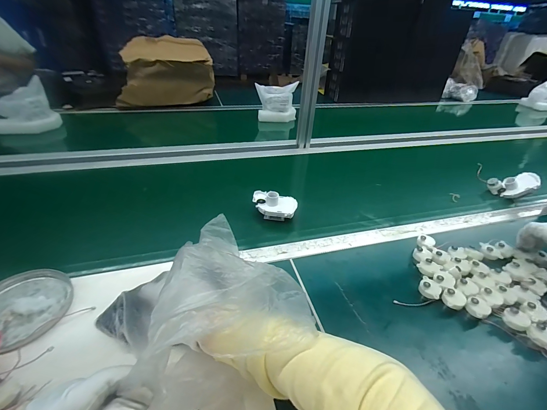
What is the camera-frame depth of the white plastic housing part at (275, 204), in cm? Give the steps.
Edges: (252, 201), (297, 205)
Physical span parallel to the image plane ≈ 10.7 cm
Span in the image = √((297 − 252)² + (205 − 201)²) = 45 px
Focal length ≈ 270 px
Depth = focal length × physical span / span in the image = 270 × 10.7 / 45 = 64.2 cm
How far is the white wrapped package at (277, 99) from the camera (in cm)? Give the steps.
Edges: (254, 84), (298, 84)
Physical span parallel to the image plane ≈ 19.9 cm
Span in the image = 298 − 254 = 44 px
Depth = focal length × physical span / span in the image = 270 × 19.9 / 44 = 122.1 cm
